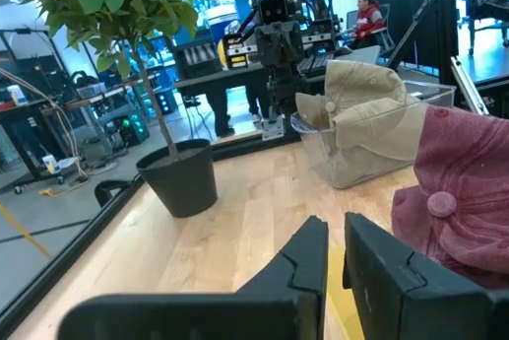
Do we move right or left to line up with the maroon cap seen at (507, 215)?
right
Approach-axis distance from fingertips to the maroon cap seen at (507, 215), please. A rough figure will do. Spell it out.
eight centimetres
